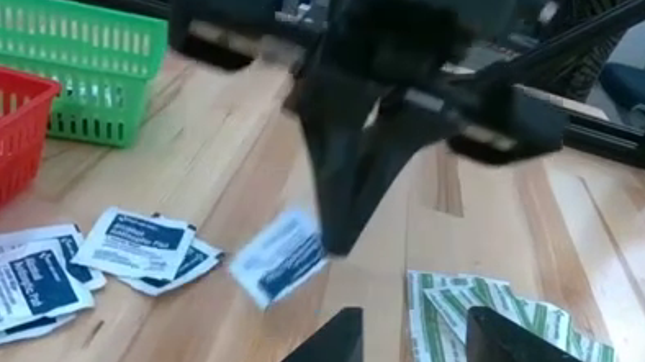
- the green basket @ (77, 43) position wrt fingertips (centimeters; count right and down and forward as positive): (-23, -6, 32)
- the small white packet @ (12, 287) horizontal side vs hand: left
- remaining stroke from the gripper tips to the small white packet @ (12, 287) (centimeters): 12
